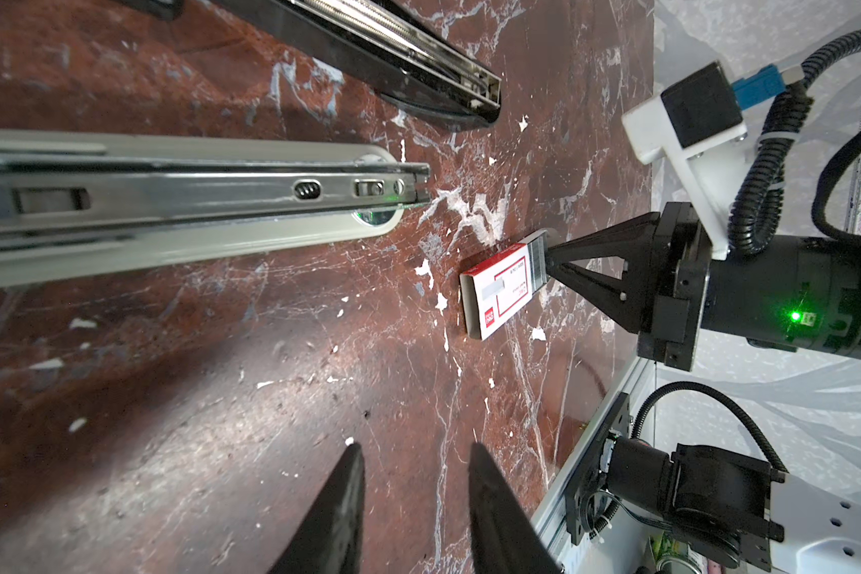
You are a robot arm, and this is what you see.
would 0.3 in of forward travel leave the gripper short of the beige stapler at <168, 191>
Yes.
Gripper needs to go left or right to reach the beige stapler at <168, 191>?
left
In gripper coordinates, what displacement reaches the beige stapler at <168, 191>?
2.3 in to the left, 2.6 in up and 0.8 in forward.
